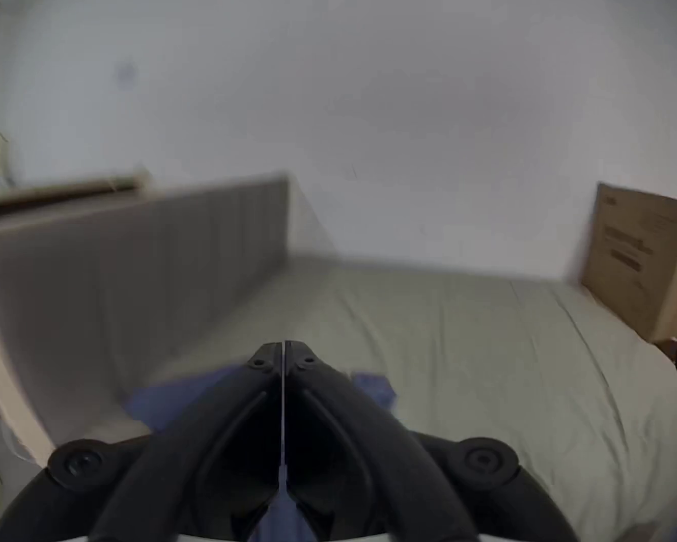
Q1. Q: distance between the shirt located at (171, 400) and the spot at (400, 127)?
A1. Somewhere around 1.191 metres.

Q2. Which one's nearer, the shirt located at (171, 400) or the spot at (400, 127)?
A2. Pretty sure it's the shirt located at (171, 400).

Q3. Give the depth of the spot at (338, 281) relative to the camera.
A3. It's roughly 1.041 metres from the lens.

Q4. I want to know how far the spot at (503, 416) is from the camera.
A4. I'd say 0.483 metres.

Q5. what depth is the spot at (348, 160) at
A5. 1.163 metres, roughly.

